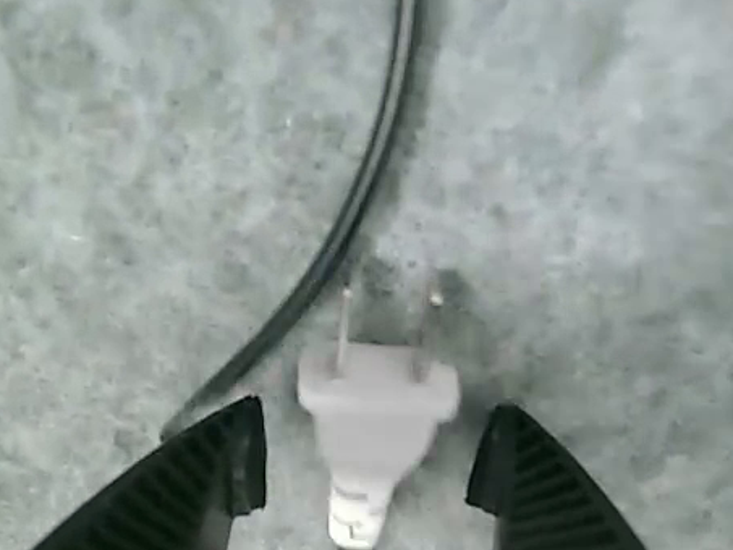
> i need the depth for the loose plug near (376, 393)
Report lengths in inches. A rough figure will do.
around 4 in
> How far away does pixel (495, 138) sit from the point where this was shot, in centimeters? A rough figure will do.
around 10 cm
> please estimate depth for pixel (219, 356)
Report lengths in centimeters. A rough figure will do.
around 12 cm
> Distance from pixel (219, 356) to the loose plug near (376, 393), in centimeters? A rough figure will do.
around 3 cm
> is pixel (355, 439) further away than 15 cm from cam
no
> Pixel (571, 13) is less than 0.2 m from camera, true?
yes
